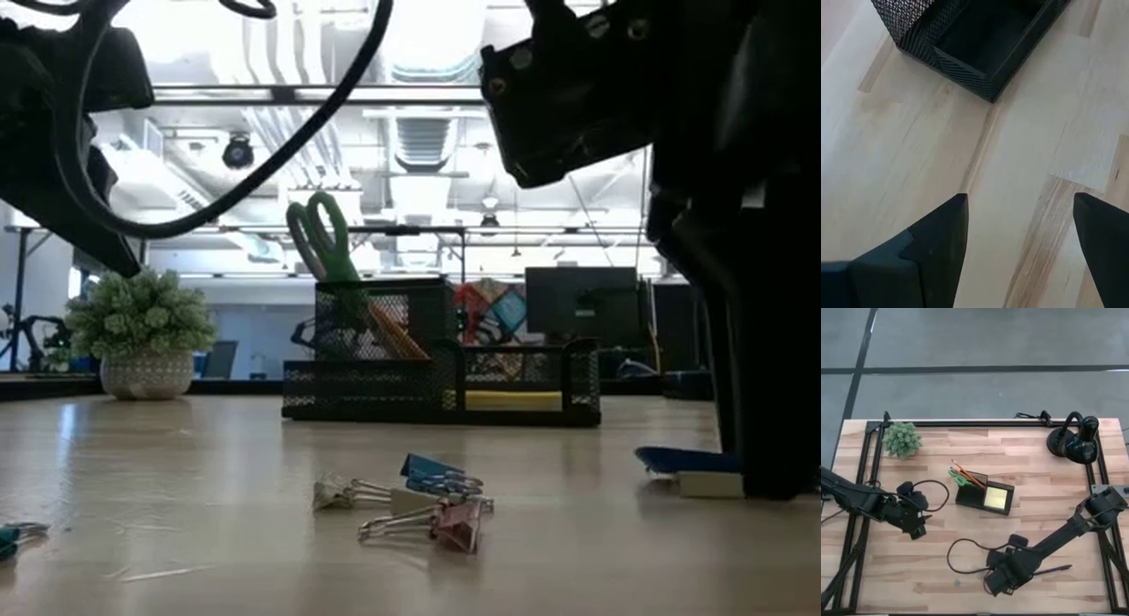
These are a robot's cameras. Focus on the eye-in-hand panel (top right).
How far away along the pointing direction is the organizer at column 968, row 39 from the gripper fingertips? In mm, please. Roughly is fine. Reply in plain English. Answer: Moving straight along its axis, the tool tip reaches the level of the organizer at column 968, row 39 after 166 mm.
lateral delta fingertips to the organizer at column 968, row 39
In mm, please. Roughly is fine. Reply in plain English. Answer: The lateral move that lines the hand up with the organizer at column 968, row 39 is 35 mm to the left.
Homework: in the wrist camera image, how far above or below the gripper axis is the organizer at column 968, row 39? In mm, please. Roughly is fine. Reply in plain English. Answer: From the hand camera's perspective, the organizer at column 968, row 39 is offset from the gripper centerline by 70 mm up.
